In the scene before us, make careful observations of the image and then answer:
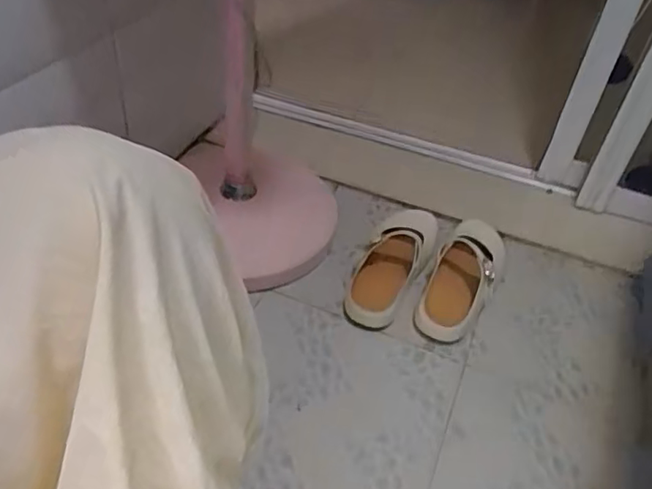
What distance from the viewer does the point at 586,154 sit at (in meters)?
1.020

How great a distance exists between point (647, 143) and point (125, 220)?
928mm

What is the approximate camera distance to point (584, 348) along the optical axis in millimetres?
821

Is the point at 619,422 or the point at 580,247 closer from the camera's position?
the point at 619,422

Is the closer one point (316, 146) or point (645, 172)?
point (645, 172)

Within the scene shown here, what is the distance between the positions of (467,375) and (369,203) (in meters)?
0.355

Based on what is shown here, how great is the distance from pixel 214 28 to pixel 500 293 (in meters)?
0.599

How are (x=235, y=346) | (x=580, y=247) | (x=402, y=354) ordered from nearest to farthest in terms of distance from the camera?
1. (x=235, y=346)
2. (x=402, y=354)
3. (x=580, y=247)

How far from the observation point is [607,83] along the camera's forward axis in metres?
0.948

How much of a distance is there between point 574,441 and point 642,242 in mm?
501

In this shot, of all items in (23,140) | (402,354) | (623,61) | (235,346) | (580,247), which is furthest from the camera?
(580,247)

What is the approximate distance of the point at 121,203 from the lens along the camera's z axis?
258 mm

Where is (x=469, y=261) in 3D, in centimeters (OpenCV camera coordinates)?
(21.2, 2.6, 86.9)

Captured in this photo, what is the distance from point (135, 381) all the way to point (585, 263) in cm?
81.1

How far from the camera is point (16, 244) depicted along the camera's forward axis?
251 mm

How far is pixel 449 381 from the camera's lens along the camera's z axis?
0.764m

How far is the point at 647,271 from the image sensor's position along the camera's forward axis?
89.1cm

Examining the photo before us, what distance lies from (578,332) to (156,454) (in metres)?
0.709

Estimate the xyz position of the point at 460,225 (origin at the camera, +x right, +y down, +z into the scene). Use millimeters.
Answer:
(218, -30, 952)

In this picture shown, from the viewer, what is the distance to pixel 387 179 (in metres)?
1.222

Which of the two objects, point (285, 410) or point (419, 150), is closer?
point (285, 410)

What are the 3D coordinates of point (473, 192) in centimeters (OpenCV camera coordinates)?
(28.3, -10.0, 112.7)

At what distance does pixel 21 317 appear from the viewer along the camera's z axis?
0.260m
